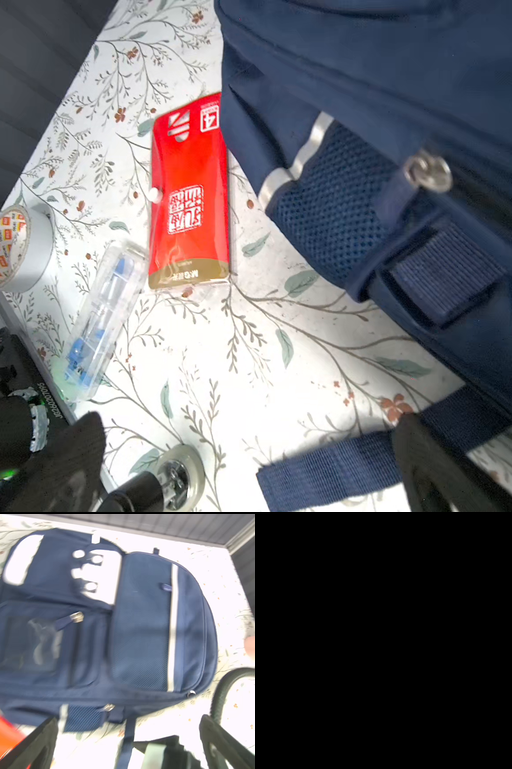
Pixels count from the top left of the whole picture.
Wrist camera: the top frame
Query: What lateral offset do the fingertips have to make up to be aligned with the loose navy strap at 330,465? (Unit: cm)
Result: right 4.5 cm
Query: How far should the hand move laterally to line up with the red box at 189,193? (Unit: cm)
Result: left 5.2 cm
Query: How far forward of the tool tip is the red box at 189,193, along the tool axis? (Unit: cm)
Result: 19.1 cm
